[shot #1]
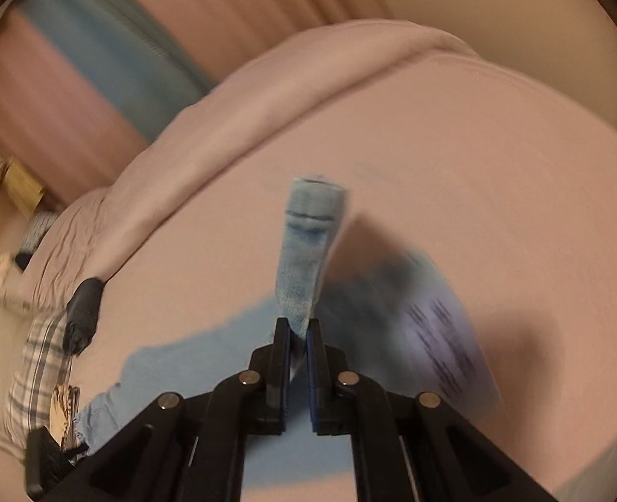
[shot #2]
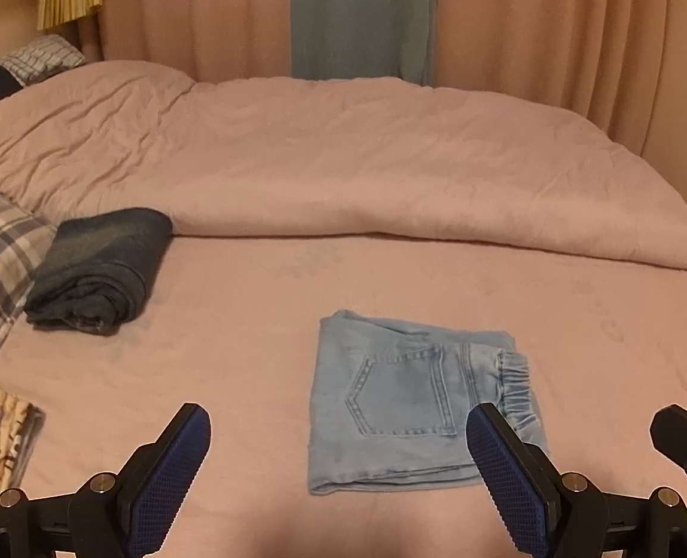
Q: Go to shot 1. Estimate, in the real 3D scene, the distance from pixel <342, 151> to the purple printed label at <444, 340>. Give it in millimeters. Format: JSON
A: {"answer_mm": 233}
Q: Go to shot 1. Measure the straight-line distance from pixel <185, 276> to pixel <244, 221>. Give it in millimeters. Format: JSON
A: {"answer_mm": 107}
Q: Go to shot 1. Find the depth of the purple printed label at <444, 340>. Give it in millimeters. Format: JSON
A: {"answer_mm": 136}
